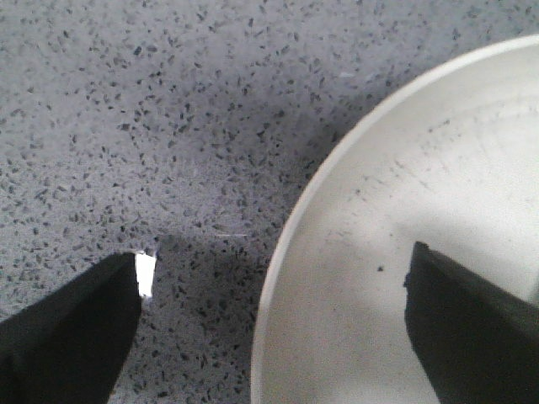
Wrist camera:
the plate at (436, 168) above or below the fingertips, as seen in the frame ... Above.
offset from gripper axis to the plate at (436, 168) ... 0.056 metres to the right; 0.028 metres up.
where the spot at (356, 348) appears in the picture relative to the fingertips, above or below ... Below.
